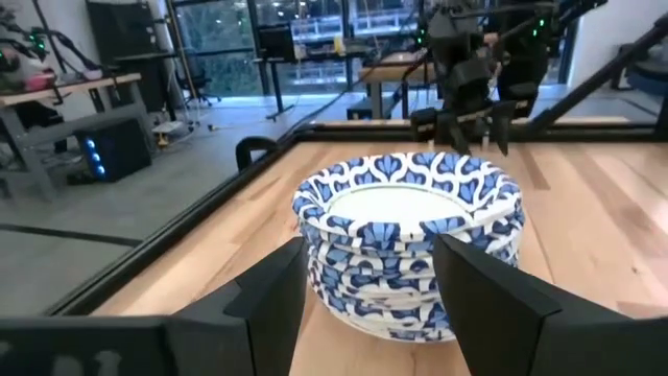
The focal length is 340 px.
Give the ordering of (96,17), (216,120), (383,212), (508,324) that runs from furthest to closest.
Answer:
(216,120) → (96,17) → (383,212) → (508,324)

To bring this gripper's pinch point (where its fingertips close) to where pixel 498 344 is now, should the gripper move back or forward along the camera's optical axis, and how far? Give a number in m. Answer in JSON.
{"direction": "back", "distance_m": 0.039}

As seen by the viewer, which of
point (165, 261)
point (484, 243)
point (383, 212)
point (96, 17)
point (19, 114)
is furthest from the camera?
point (96, 17)

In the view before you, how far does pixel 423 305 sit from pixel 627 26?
479.4cm

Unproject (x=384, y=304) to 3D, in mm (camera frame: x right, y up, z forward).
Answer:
(30, -70, 211)

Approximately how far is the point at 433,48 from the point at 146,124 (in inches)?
144.81

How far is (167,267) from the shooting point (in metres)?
0.403

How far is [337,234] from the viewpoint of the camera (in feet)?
0.661

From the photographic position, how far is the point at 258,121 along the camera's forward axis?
4133 mm

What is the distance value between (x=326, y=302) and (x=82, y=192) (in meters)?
3.448

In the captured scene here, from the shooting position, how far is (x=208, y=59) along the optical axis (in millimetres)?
4276

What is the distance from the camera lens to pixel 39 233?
228.5 centimetres

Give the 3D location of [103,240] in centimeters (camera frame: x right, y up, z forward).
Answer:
(-147.2, -30.6, 211.1)

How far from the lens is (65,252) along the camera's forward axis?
6.646 ft

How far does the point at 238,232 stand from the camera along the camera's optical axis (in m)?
0.460

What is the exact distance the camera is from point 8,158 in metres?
2.931

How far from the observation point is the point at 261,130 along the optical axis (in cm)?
381.4

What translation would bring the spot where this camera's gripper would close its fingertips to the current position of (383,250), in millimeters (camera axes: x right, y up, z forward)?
(16, -14, 85)

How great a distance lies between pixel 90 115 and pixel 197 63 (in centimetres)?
156.9

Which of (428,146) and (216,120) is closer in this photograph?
(428,146)

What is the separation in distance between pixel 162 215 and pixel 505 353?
2605 millimetres

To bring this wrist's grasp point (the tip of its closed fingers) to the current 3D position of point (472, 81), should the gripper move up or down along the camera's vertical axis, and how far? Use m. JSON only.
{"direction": "up", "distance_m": 0.176}

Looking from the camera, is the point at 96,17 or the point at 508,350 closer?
the point at 508,350

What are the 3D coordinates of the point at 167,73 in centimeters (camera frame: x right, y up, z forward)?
(-203.8, 142.2, 402.9)

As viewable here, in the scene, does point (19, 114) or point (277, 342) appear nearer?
point (277, 342)

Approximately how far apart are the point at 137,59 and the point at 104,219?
2047 millimetres

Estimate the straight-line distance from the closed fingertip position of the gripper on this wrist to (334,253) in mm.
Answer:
101
